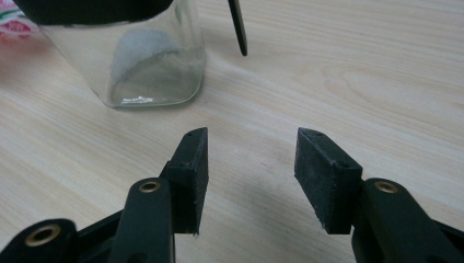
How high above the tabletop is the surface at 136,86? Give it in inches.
0.0 in.

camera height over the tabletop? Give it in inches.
5.0 in.

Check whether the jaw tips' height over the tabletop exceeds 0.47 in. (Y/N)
Y.

